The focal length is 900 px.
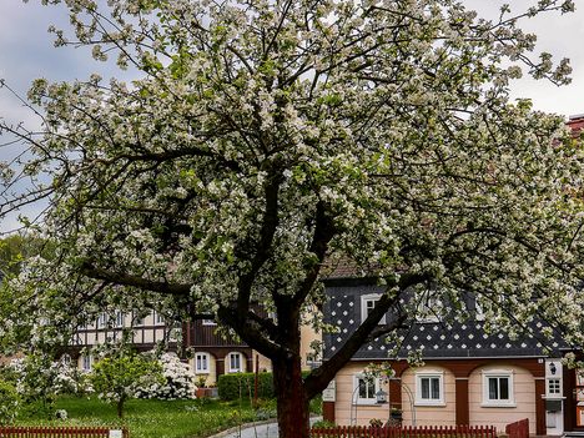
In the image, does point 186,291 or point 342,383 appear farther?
point 342,383

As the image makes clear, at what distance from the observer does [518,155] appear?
1008 centimetres

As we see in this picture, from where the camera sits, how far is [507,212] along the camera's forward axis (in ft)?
32.6

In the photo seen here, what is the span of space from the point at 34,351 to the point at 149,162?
2.53 meters

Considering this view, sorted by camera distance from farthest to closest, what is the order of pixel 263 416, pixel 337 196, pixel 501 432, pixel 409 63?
pixel 263 416, pixel 501 432, pixel 409 63, pixel 337 196

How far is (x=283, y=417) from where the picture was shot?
1035 centimetres

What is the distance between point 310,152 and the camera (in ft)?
28.1

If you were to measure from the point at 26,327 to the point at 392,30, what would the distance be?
5.17 m

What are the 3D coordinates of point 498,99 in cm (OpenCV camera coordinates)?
(219, -128, 1007)

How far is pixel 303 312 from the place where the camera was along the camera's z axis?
40.5 ft

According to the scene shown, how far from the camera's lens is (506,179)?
32.9 feet

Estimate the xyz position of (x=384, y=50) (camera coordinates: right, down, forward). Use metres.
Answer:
(0.97, -1.78, 9.80)

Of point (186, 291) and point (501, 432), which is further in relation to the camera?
point (501, 432)

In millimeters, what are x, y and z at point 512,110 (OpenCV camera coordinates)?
(2291, -1135, 9876)

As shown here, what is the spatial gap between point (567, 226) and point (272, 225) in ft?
10.2

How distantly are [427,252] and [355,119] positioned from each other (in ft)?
5.51

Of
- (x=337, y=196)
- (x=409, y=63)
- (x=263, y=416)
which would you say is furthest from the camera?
(x=263, y=416)

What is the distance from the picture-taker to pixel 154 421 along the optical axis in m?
33.9

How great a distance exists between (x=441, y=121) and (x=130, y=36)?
12.1ft

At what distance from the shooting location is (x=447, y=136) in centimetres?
996

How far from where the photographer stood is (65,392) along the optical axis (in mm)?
10485

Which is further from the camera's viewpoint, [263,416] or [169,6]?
[263,416]

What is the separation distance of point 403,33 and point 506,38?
1134 mm
